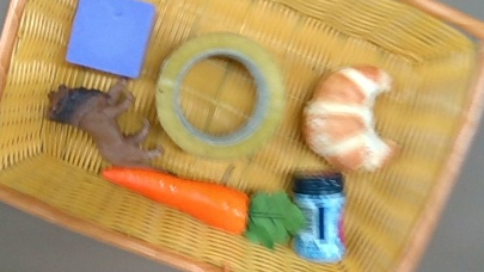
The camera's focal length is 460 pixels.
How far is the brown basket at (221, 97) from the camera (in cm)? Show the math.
Real size ~ 39.2 cm
Opposite edges: (9, 14), (450, 187)
Apparent size = sqrt((450 - 9)**2 + (187 - 14)**2) = 474 px
Depth = focal length * real size / apparent size = 460 * 39.2 / 474 = 38.0 cm
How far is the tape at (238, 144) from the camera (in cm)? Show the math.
Real size ~ 11.2 cm
Opposite edges: (155, 96), (285, 96)
Apparent size = 285 - 155 = 130 px
Depth = focal length * real size / apparent size = 460 * 11.2 / 130 = 39.6 cm
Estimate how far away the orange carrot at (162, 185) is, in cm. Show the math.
Real size ~ 13.6 cm
Opposite edges: (111, 167), (248, 216)
Apparent size = sqrt((248 - 111)**2 + (216 - 167)**2) = 145 px
Depth = focal length * real size / apparent size = 460 * 13.6 / 145 = 43.1 cm
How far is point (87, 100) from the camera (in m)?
0.408
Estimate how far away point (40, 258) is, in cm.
45.7
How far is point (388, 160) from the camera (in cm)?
44.2
